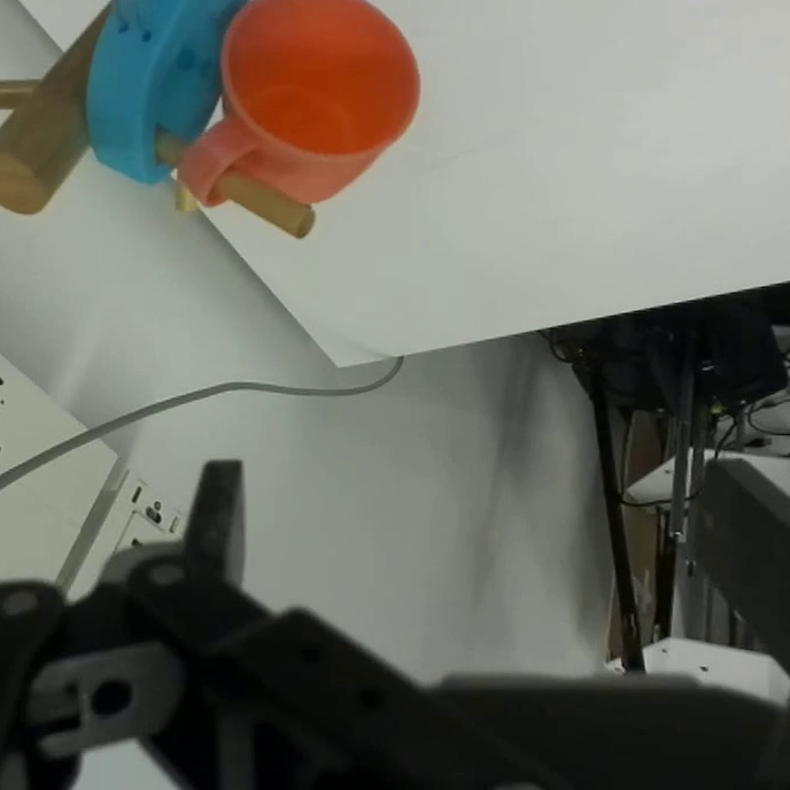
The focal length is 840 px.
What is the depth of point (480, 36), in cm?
52.2
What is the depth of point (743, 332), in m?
1.090
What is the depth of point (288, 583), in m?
0.853
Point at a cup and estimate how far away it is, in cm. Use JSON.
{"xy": [318, 68], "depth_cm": 25.4}
